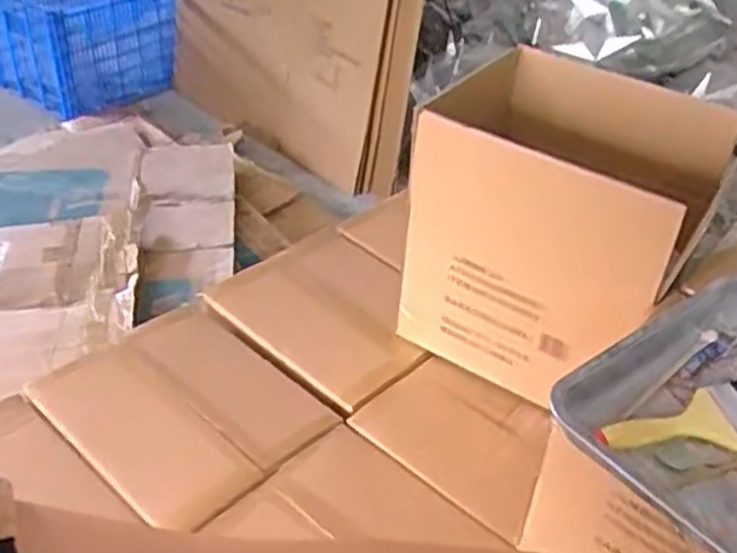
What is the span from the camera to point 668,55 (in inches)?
94.57

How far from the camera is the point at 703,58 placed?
244.6cm

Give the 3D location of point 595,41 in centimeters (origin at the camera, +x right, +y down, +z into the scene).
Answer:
(65.1, -67.1, 229.7)

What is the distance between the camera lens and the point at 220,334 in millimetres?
1115

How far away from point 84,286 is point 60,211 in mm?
380

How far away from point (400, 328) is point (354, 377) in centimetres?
9.6

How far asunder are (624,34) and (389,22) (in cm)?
67.8

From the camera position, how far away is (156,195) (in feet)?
6.890

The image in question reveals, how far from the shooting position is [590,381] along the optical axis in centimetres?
72.0

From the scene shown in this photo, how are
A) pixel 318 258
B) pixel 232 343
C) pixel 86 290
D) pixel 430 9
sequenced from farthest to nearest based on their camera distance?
pixel 430 9 → pixel 86 290 → pixel 318 258 → pixel 232 343

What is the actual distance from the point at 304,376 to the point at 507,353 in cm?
26.8

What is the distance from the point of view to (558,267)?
93.0 centimetres

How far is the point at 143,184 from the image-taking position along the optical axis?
219.0 centimetres

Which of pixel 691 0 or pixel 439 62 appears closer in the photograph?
pixel 691 0

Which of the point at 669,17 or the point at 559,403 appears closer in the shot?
the point at 559,403

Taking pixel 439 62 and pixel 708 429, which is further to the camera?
pixel 439 62

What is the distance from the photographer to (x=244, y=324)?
45.33 inches

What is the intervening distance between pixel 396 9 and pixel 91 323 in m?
1.257

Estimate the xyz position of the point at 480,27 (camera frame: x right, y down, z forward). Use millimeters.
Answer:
(365, -810, 2618)

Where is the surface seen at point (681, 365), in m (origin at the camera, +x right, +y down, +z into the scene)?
(0.308, 0.087, 0.786)

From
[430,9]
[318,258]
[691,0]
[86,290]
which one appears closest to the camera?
[318,258]

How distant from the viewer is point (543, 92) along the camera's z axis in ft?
3.452

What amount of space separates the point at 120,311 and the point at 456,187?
3.442 feet
